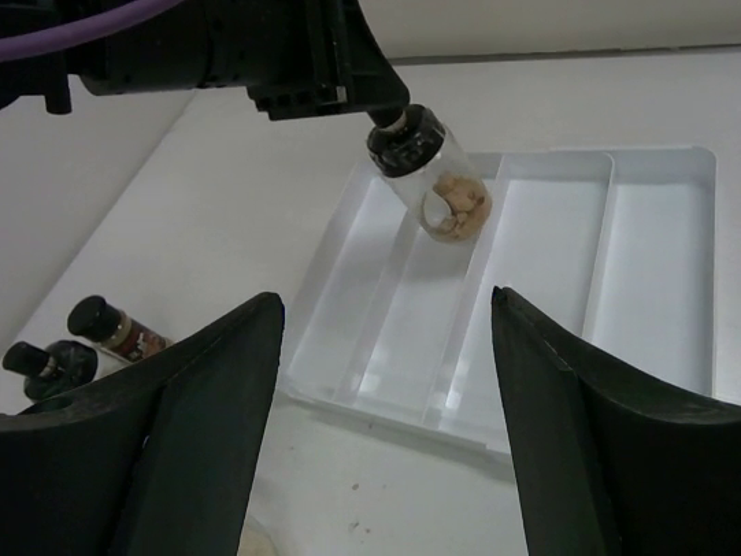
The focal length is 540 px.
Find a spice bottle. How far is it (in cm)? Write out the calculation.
Pixel: (93, 319)
Edge pixels: (107, 350), (128, 317)
Apparent span = √((128 − 107)² + (350 − 317)²) = 39 px
True span ≈ 3.5 cm
Depth = focal length × true span ÷ apparent span = 540 × 3.5 ÷ 39 = 48.5 cm
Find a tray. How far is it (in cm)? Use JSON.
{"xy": [599, 234], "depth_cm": 45.6}
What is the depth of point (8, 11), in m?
0.205
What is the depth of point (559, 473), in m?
0.084
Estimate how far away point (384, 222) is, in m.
0.564
